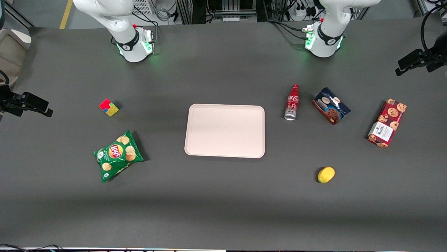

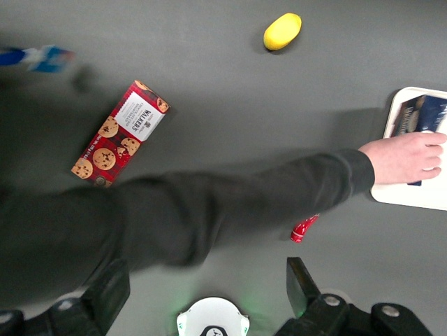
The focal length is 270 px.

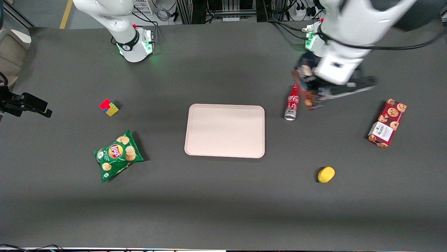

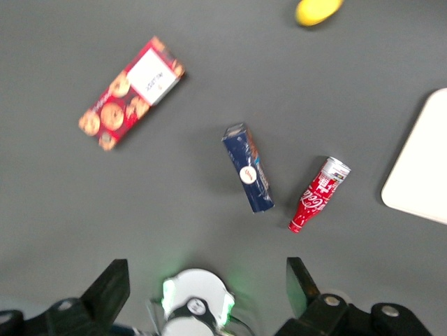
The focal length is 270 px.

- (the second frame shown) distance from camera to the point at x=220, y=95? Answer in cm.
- 55.1cm
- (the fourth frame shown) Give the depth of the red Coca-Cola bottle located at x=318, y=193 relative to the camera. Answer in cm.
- 51.6cm
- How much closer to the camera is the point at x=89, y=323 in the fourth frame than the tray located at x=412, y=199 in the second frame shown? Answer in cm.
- 53.2cm
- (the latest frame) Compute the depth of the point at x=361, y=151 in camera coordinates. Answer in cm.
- 53.5cm
